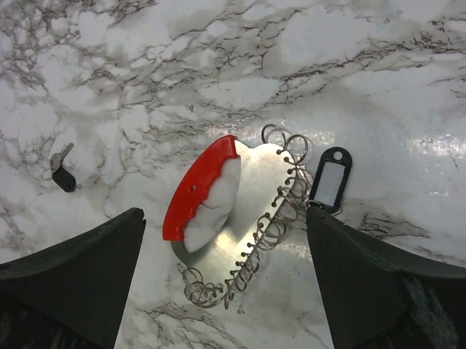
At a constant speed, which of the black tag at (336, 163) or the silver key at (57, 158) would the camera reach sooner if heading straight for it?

the black tag

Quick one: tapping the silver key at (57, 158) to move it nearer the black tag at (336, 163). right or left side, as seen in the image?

left

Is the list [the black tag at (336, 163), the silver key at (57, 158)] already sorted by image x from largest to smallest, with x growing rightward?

yes

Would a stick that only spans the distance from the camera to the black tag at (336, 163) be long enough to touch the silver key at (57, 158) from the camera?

no

